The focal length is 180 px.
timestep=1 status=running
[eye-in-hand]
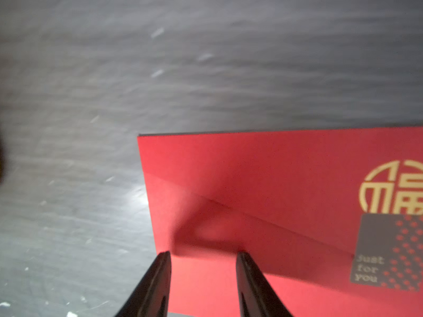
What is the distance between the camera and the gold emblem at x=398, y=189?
7 centimeters.
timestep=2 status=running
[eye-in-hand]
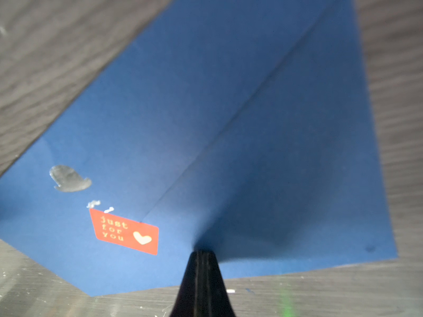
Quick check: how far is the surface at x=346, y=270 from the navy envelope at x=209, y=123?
Straight line: 9 centimeters.
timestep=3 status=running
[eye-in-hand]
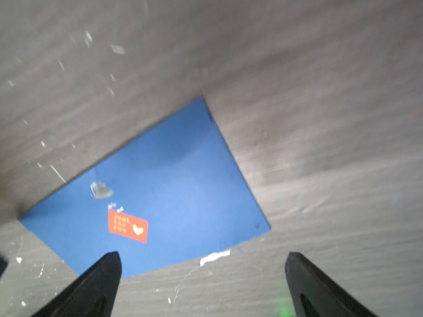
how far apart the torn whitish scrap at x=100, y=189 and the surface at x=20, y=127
About 7 centimeters.
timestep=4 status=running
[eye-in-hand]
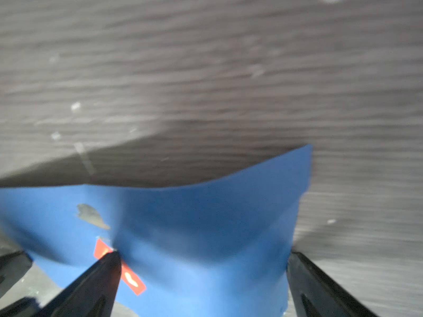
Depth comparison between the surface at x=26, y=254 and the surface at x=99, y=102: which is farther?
That would be the surface at x=26, y=254.
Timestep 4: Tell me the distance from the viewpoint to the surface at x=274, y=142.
About 7 centimeters from the camera.
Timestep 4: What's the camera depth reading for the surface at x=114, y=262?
About 9 centimeters.
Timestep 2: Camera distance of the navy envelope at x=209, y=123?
Depth: 6 centimeters.
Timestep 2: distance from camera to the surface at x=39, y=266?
About 15 centimeters from the camera.
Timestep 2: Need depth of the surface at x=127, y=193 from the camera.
I'd estimate 8 centimeters.
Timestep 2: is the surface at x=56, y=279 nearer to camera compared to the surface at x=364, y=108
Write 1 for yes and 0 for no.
0
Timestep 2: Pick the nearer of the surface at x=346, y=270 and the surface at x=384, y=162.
The surface at x=384, y=162, I think.
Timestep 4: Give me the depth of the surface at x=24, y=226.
I'd estimate 12 centimeters.
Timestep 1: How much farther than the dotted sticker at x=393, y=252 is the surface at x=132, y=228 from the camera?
3 centimeters.
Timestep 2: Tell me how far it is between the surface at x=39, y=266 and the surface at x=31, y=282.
~6 centimeters
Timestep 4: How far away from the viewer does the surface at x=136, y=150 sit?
That's 8 centimeters.
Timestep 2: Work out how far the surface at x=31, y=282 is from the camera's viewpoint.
The depth is 18 centimeters.
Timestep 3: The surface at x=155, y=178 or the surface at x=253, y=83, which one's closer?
The surface at x=253, y=83 is closer.
